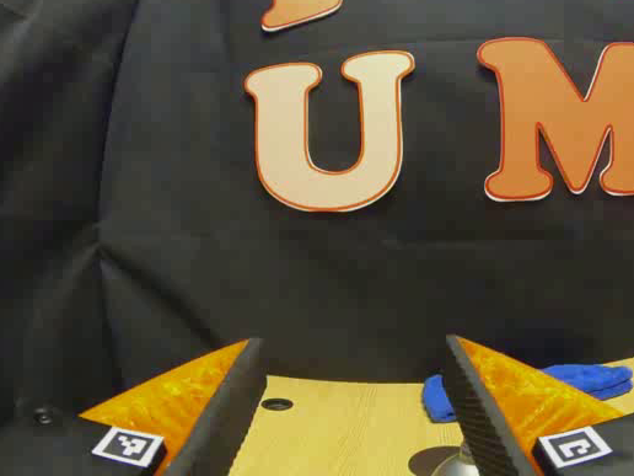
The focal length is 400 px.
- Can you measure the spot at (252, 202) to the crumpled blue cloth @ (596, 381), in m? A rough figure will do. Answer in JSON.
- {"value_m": 0.70}
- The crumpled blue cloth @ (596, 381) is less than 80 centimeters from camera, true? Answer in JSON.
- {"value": true}
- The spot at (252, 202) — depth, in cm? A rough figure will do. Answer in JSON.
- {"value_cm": 67}
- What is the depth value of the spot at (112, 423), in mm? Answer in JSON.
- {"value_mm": 88}
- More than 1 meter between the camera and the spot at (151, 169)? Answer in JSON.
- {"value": false}
